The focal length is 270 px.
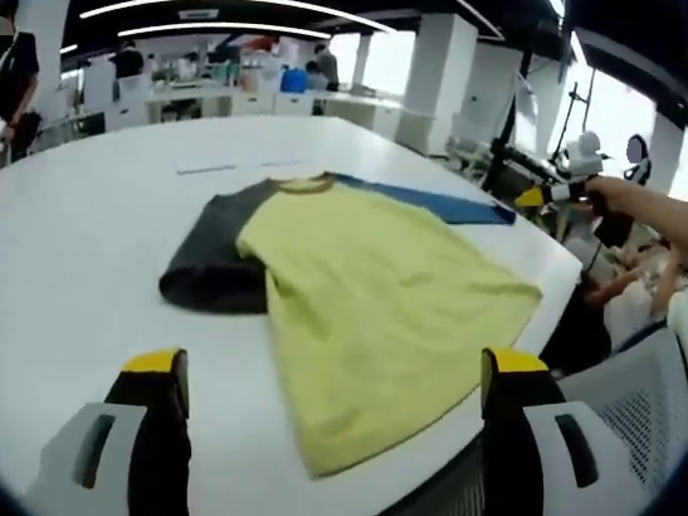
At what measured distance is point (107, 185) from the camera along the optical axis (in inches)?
14.35

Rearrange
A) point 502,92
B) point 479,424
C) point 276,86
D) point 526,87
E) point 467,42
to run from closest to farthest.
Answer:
point 479,424 → point 526,87 → point 276,86 → point 467,42 → point 502,92

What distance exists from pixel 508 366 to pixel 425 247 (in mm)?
299

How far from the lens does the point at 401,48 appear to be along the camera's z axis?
385.0 centimetres

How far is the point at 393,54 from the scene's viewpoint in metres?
4.06

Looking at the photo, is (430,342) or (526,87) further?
(526,87)

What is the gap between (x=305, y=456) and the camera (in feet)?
0.48

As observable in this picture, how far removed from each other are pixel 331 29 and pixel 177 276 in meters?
7.01

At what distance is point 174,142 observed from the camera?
1.944ft

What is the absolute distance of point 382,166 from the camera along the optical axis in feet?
2.10

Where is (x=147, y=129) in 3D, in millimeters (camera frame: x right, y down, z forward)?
(-728, -468, 704)

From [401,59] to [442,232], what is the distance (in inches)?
203.76

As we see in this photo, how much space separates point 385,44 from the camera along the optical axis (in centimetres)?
410.2

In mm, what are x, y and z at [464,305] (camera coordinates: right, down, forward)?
(144, 57, 292)

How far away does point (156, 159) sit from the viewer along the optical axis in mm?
487

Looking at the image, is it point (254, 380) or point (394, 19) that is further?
point (394, 19)

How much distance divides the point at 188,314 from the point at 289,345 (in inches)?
4.15

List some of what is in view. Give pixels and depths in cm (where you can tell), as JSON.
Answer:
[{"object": "white table", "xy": [45, 258]}, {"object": "grey mesh chair", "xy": [624, 422]}, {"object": "dark grey sleeve", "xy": [215, 258], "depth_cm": 25.6}]
